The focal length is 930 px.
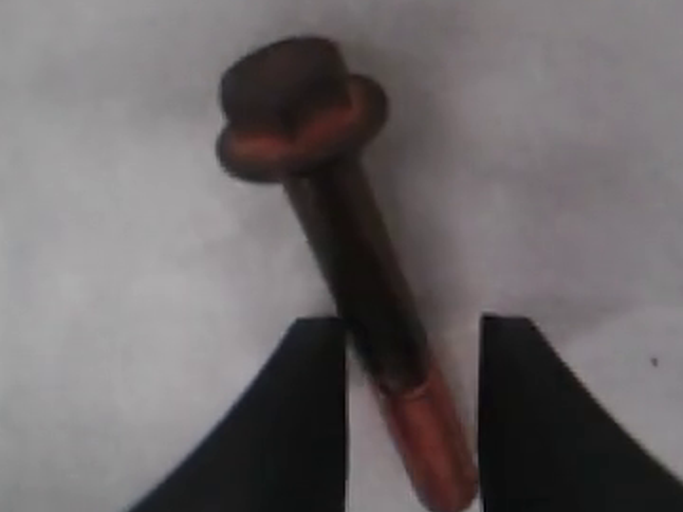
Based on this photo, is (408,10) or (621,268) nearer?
(408,10)

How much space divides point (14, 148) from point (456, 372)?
2.63 inches

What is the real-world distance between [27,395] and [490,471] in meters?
0.067

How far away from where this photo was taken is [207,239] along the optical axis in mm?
124

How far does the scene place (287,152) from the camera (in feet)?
0.334

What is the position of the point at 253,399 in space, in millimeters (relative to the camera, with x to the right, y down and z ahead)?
(-9, 14, 97)

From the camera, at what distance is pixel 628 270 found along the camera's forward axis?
0.130 m

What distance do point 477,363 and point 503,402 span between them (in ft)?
0.134

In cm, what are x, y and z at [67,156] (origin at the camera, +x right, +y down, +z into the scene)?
(-3.4, -1.2, 11.7)

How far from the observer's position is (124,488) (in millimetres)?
144

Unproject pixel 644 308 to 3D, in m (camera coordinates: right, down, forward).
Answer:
(0.043, 0.007, 0.133)

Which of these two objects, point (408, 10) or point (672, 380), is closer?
point (408, 10)

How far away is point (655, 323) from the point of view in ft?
0.441

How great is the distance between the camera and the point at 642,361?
0.452ft

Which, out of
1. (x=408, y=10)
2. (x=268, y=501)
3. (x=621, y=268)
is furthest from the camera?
(x=621, y=268)

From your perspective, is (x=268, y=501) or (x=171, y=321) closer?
(x=268, y=501)

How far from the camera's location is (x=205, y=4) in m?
0.108

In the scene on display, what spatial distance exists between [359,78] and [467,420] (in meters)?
0.059

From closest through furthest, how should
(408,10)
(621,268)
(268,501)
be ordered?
(268,501)
(408,10)
(621,268)

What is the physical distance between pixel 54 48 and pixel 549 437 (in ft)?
0.230

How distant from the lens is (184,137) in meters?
0.117

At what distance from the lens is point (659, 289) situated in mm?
131

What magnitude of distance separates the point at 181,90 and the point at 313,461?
0.047 metres
